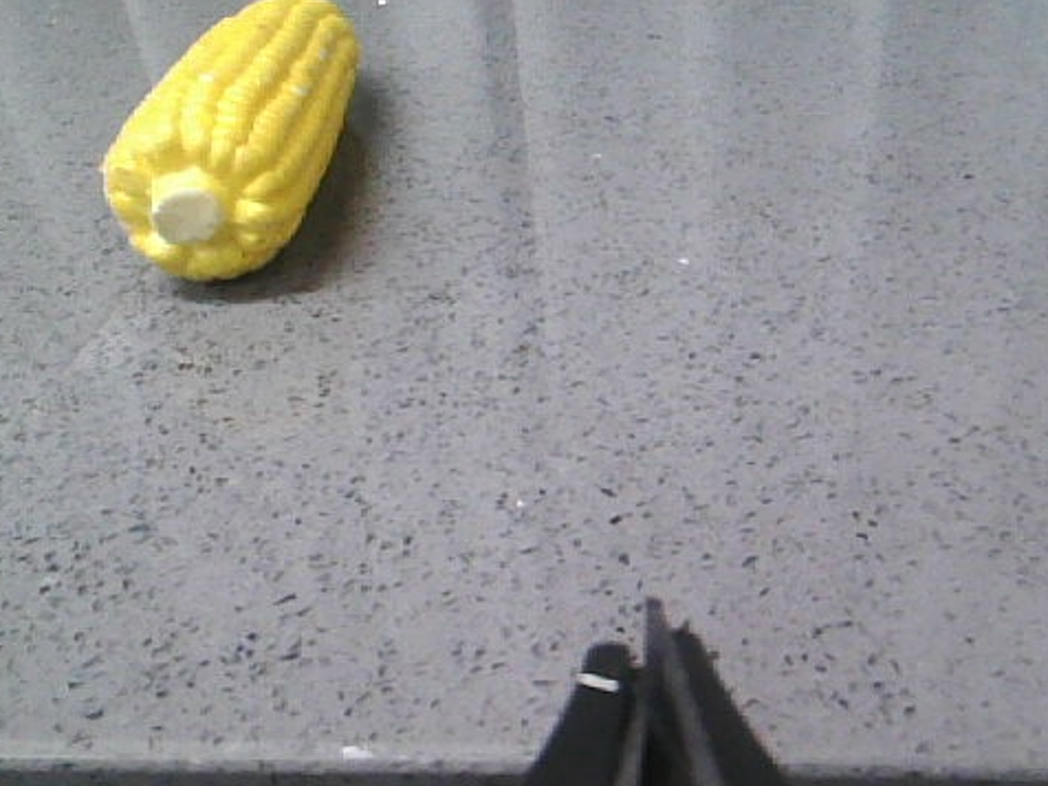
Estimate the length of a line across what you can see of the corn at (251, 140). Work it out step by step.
Physical size ≈ 5.4 cm
Edge pixels: (168, 71), (317, 195)
Size in pixels = √((317 - 168)² + (195 - 71)²) = 194 px
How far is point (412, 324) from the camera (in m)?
0.273
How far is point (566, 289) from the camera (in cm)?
28.5
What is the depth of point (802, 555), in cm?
20.1
